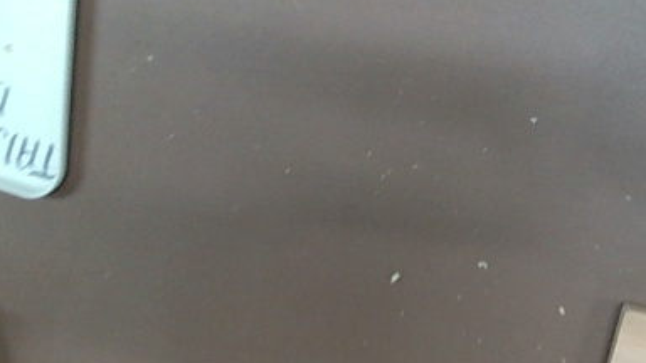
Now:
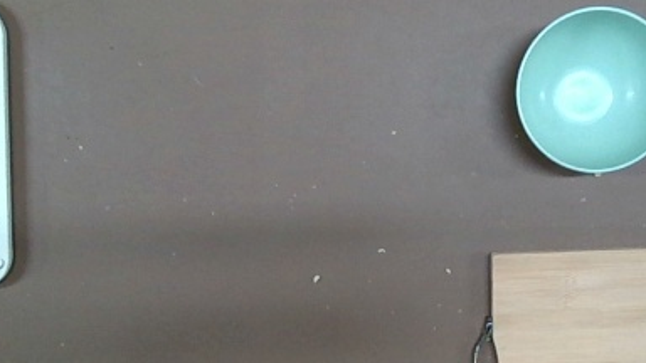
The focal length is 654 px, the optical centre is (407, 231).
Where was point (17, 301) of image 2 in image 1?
[67, 217]
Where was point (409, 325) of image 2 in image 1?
[496, 361]
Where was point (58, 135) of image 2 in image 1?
[126, 37]
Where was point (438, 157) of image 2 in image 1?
[585, 164]
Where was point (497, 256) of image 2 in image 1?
[631, 312]
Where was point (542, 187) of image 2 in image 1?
out of view
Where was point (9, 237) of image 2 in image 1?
[63, 146]
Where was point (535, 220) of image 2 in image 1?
out of view
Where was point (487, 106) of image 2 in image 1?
out of view
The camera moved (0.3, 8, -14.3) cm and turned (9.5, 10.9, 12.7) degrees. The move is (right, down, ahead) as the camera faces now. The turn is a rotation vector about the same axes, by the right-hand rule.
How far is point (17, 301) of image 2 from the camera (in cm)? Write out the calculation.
In image 1: (67, 217)
Lens distortion: small
Corrected for the turn = (67, 217) rotated by (-9.5, -10.9, -12.7) degrees = (-101, 434)
Shift in y = 434 - 301 = 133 px
Pixels from centre = 434 - 231 = 203 px
Depth = (focal length * move down - pixels from centre * move ahead) / shift = (654 * 8 - 203 * (-14.3)) / 133 = (5232 - (-2902.9)) / 133 = 8134.9 / 133 = 61.2 cm
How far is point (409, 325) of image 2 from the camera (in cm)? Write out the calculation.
In image 1: (496, 361)
Lens distortion: small
Corrected for the turn = (496, 361) rotated by (-9.5, -10.9, -12.7) degrees = (413, 466)
Shift in y = 466 - 325 = 141 px
Pixels from centre = 466 - 231 = 235 px
Depth = (focal length * move down - pixels from centre * move ahead) / shift = (654 * 8 - 235 * (-14.3)) / 141 = (5232 - (-3360.5)) / 141 = 8592.5 / 141 = 60.9 cm
